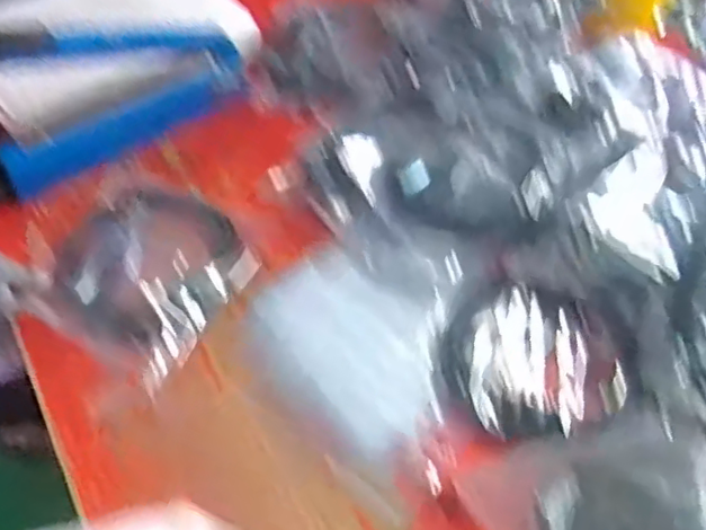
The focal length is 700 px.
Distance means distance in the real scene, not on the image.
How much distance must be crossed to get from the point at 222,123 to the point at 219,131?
1.7 cm

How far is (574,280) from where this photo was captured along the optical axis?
2.846 feet

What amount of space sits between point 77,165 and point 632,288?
2.567 ft

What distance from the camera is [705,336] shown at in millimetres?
782

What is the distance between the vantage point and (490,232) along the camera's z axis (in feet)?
2.955

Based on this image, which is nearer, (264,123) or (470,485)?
(470,485)

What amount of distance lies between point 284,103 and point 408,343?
452 millimetres

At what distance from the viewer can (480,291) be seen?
89.2 centimetres

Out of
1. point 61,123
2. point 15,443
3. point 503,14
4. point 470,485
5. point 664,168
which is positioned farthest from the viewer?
point 15,443

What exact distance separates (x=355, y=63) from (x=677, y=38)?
650 millimetres

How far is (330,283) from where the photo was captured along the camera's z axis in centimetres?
93.6

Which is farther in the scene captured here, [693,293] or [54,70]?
[54,70]

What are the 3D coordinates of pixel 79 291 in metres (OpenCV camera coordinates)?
(-0.346, 0.034, 0.888)

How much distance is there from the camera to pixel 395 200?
938mm

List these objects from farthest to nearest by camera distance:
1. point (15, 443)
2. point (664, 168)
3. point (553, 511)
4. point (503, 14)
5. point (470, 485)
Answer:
point (15, 443), point (503, 14), point (664, 168), point (470, 485), point (553, 511)

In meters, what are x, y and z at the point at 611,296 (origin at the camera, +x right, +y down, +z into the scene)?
(0.317, 0.038, 0.848)

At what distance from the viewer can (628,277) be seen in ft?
2.759

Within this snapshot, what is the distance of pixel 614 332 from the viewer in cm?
83.5

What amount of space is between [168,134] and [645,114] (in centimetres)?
70.4

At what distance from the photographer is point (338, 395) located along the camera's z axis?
898 mm

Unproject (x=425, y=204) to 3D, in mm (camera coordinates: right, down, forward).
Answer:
(96, -81, 929)

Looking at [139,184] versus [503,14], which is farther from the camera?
[503,14]

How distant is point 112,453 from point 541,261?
0.560m
